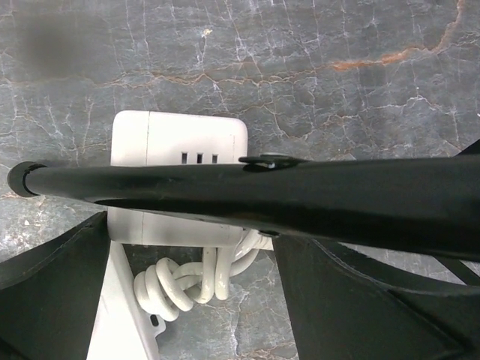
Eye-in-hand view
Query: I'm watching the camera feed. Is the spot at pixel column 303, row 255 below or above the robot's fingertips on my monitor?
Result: Below.
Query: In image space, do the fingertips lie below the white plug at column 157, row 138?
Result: Yes.
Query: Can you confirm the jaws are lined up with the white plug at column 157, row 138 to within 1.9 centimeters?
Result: No.
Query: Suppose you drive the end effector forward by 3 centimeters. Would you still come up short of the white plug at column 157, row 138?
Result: No.
